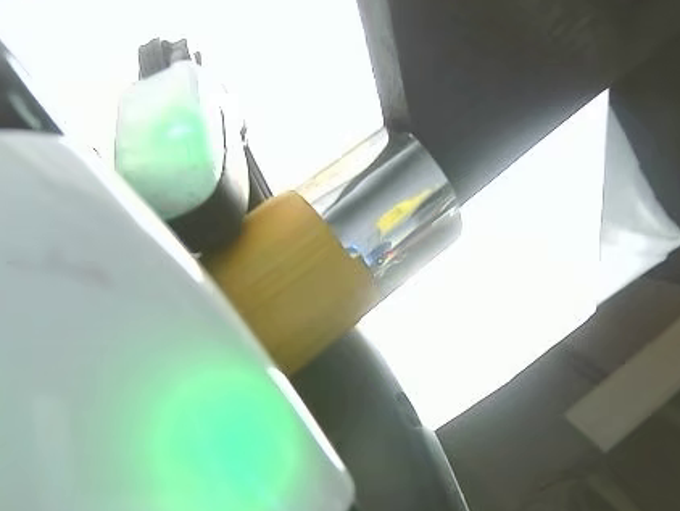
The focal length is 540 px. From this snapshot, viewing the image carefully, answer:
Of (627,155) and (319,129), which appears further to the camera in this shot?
(627,155)

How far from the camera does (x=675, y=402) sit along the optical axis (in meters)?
1.935

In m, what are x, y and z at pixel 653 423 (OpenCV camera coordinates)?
(1.209, 0.637, 1.918)

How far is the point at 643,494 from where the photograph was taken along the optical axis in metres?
1.796

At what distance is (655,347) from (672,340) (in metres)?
0.076

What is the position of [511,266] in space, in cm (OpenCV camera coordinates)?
(20.4, 1.4, 63.4)

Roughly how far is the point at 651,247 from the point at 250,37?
0.594m

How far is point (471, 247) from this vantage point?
586 mm

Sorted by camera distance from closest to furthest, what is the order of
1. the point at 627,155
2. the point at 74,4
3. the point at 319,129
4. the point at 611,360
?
the point at 74,4, the point at 319,129, the point at 627,155, the point at 611,360

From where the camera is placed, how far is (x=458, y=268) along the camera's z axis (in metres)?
0.596

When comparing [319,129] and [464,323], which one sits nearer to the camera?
[319,129]

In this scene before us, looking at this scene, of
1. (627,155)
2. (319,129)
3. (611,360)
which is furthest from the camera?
(611,360)

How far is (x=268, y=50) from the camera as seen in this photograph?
37.1 centimetres

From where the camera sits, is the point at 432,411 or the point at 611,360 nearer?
the point at 432,411

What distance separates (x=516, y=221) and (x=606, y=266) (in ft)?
0.675

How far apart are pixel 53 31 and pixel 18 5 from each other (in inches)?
0.74

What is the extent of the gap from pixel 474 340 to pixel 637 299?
1772 mm

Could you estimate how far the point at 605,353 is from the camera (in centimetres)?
203.3

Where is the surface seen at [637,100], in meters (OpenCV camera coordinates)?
(0.321, -0.167, 0.582)

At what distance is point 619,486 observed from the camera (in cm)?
183.4

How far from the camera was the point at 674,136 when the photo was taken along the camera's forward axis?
605 millimetres

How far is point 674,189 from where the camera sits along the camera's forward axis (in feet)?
2.172

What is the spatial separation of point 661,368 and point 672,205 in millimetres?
1540
